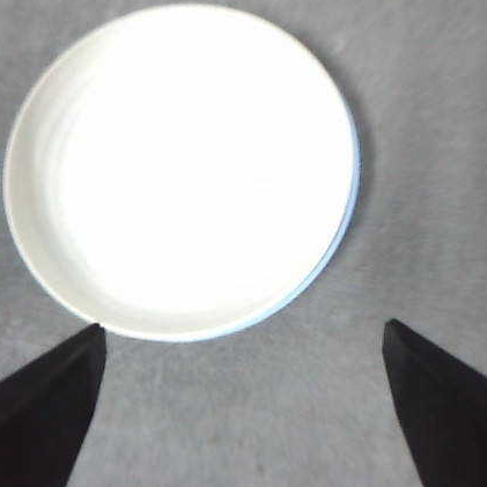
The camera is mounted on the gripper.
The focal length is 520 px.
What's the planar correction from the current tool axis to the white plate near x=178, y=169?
Left: 4.2 cm, then down: 2.2 cm.
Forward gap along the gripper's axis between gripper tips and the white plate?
21.6 cm.
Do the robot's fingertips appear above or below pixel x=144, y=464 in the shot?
Above.
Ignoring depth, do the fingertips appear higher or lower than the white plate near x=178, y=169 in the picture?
Lower.
